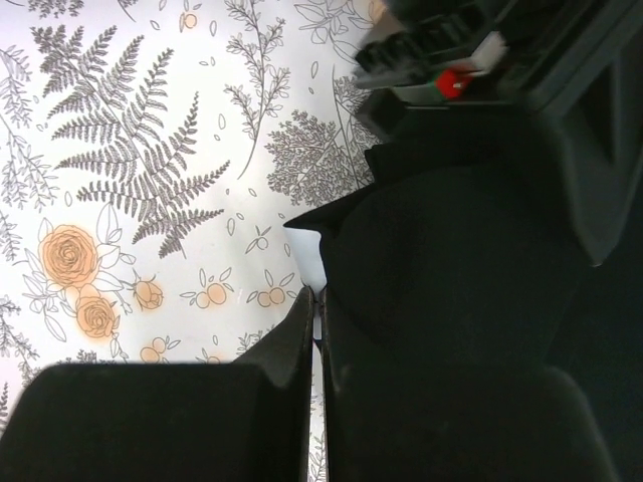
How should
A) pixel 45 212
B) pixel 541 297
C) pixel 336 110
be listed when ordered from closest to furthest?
1. pixel 541 297
2. pixel 336 110
3. pixel 45 212

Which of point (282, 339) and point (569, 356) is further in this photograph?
point (569, 356)

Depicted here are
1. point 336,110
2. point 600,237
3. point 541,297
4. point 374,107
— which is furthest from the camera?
point 336,110

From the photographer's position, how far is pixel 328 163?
0.218 meters

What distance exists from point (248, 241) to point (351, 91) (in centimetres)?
10.1

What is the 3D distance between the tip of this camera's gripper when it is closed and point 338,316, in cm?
3.9

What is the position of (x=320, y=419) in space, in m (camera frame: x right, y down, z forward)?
(0.000, 0.022, 0.049)

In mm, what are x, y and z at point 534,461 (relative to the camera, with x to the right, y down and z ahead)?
(16, 16, 29)

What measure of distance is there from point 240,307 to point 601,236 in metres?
0.179

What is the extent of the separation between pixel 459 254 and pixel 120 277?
201mm

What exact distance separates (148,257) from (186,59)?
4.62 inches

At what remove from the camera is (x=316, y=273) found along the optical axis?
0.458ft

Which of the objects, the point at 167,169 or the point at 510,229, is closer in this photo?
the point at 510,229

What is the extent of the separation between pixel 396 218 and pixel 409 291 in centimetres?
2.7

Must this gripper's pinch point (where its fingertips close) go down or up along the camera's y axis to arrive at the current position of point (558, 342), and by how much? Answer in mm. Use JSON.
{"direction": "down", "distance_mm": 22}

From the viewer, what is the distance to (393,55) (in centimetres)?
12.8

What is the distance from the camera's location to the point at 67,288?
24.7cm

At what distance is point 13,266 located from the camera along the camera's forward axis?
25.1cm

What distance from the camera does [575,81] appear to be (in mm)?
88

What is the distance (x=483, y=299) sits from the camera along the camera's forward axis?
0.482 feet

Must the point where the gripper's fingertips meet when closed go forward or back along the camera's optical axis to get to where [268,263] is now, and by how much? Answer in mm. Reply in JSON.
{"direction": "forward", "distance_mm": 79}

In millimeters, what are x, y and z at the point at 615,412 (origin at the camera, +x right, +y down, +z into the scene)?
(138, 78, 183)

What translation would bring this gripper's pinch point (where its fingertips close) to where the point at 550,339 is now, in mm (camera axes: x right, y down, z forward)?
(97, 20, 14)

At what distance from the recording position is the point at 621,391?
7.14 inches

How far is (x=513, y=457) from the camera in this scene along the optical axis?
0.097 feet

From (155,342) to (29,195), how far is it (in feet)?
0.399

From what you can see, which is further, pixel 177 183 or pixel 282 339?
pixel 177 183
